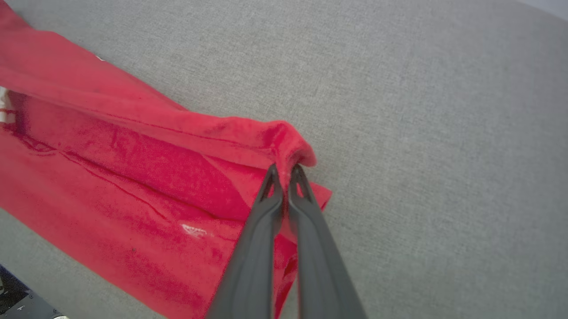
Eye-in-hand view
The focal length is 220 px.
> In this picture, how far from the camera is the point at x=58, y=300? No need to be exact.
17 centimetres.
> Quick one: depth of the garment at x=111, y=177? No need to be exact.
17 centimetres.
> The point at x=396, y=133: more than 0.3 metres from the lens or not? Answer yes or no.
No.
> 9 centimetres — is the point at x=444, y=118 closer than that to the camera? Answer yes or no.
No.
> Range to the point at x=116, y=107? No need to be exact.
18 centimetres.
